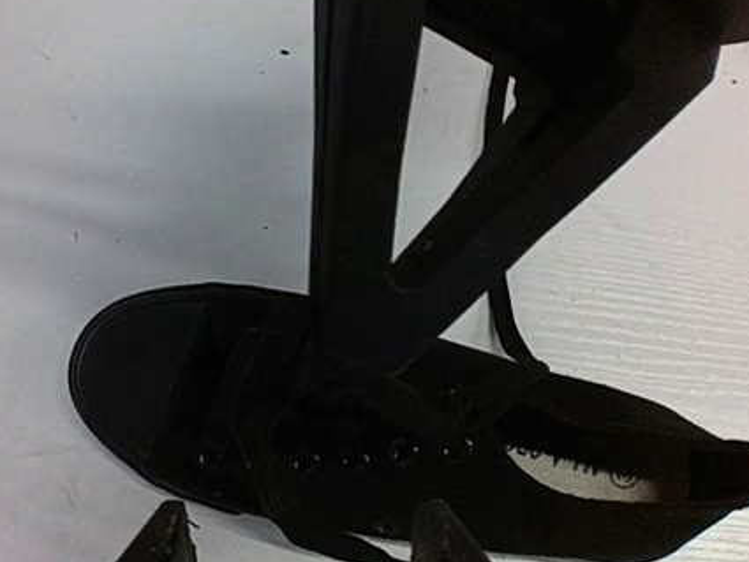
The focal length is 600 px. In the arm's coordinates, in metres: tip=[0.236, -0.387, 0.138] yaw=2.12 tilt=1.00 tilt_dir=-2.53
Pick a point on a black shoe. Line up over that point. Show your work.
Black shoe: pixel (205, 383)
Going straight down, the gripper lands at: (343, 534)
Gap right in the image ≈ -0.046 m
Gap up in the image ≈ 0.052 m
Image right, in the arm's axes = (cos(yaw), sin(yaw)) = (cos(2.12), sin(2.12)) = (-0.522, 0.853)
Image up, in the arm's axes = (-sin(yaw), cos(yaw)) = (-0.853, -0.522)
Move = gap right * image right + gap up * image up = -0.046 * (-0.522, 0.853) + 0.052 * (-0.853, -0.522) = (-0.020, -0.066) m
New position = tip + move = (0.236, -0.387) + (-0.020, -0.066) = (0.216, -0.453) m
Length of the move = sqrt((-0.020)^2 + (-0.066)^2) = 0.069 m
Lined up already (within 0.02 m)? 0.069 >= 0.02, so no
